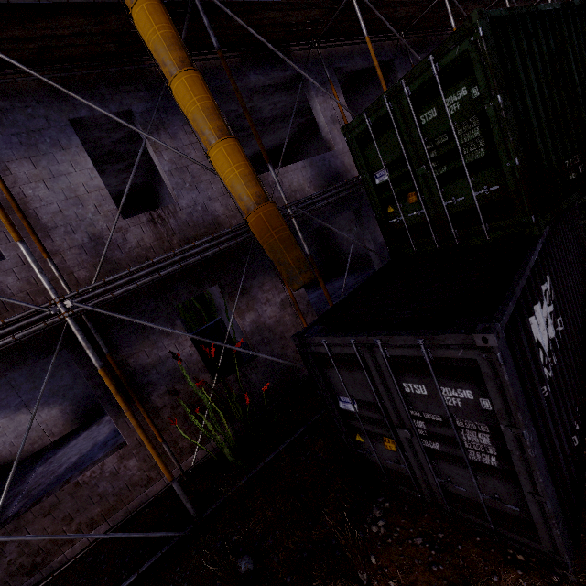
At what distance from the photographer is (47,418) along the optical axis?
11352 mm

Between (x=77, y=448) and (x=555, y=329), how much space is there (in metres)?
12.8

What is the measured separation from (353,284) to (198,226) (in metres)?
8.84

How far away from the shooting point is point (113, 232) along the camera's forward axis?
5805mm

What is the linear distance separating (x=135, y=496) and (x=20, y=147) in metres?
6.83

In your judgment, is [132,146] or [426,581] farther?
[132,146]

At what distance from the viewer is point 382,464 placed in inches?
159

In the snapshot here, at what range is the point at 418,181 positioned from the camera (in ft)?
15.3

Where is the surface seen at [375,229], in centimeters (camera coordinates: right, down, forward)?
(262, -201, 925)

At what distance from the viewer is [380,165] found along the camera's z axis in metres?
5.08

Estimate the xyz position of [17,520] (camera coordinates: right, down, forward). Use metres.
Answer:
(-4.65, 3.84, 4.95)

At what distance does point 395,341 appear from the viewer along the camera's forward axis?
2904 mm

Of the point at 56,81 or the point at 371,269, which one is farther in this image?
the point at 371,269

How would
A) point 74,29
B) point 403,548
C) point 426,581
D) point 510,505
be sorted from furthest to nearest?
point 74,29 > point 403,548 > point 426,581 > point 510,505

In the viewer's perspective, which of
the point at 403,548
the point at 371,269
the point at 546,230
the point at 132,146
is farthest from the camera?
the point at 371,269

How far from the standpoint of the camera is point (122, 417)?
5.74 m

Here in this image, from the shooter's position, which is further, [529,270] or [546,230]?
[546,230]

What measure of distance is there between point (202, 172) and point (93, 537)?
6.69 meters

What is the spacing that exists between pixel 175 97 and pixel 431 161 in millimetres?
3728

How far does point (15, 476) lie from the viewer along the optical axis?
31.9 ft

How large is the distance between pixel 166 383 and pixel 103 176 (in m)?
7.83

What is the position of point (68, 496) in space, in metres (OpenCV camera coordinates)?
(-4.05, 3.67, 5.29)

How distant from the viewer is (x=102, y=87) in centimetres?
581
